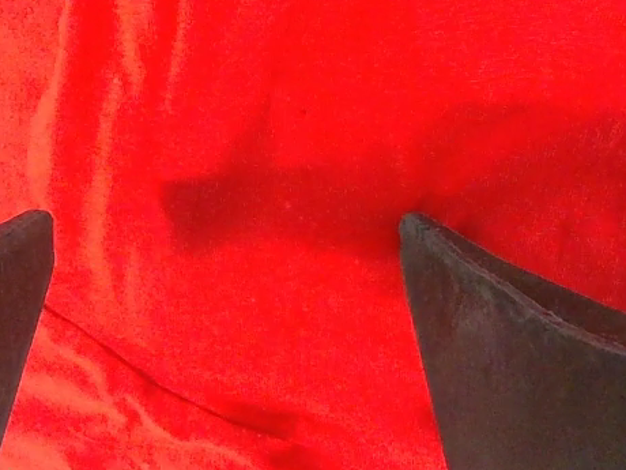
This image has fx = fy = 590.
Robot, how far are your fingertips from the cloth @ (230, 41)? Reply in plain English.
Distance from the claw tips to the cloth is estimated at 4.6 centimetres.
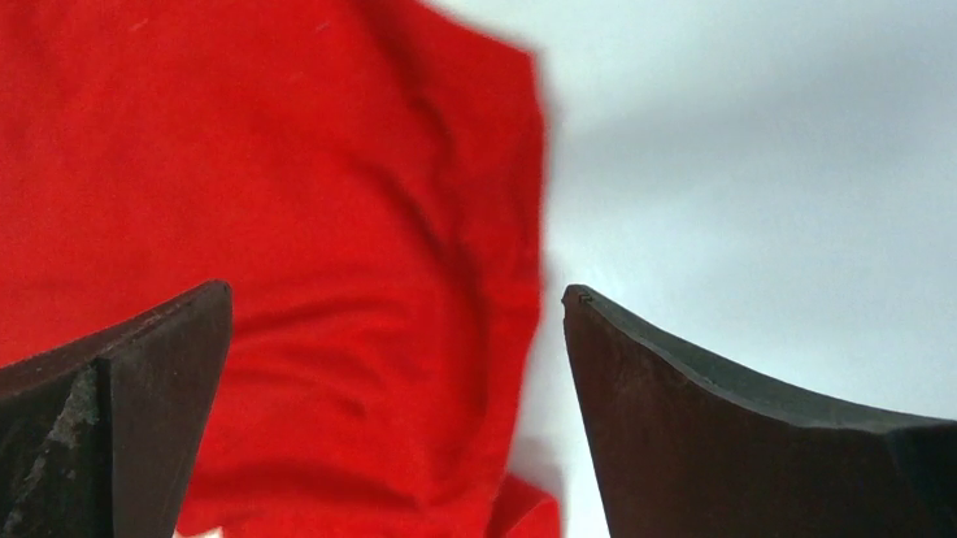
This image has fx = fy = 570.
Robot, how far are your fingertips from the cloth @ (170, 108)? Reply in plain English.
Distance from the claw tips to the cloth @ (170, 108) is estimated at 15.8 centimetres.
